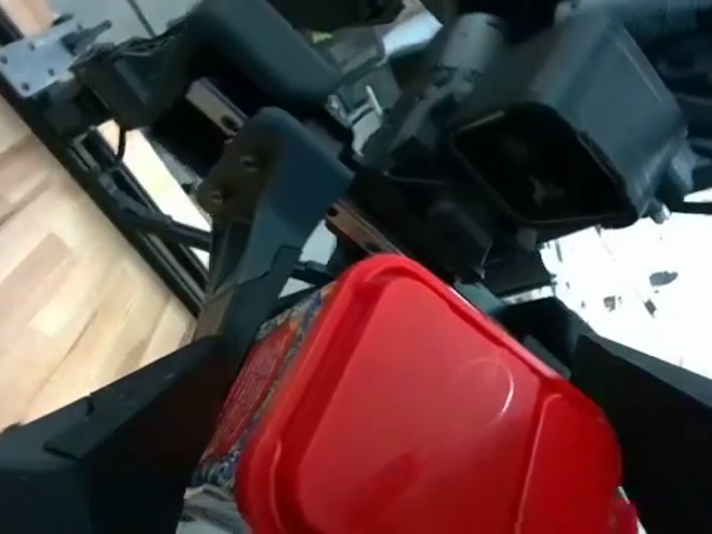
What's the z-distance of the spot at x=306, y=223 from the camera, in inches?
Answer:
5.1 in
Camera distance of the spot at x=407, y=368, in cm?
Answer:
7.2 cm
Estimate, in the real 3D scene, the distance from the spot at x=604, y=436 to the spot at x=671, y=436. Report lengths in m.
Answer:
0.012 m
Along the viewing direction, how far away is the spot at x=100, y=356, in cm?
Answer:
54.2 cm
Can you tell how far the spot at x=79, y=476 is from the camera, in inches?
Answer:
2.4 in
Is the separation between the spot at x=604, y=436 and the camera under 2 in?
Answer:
no
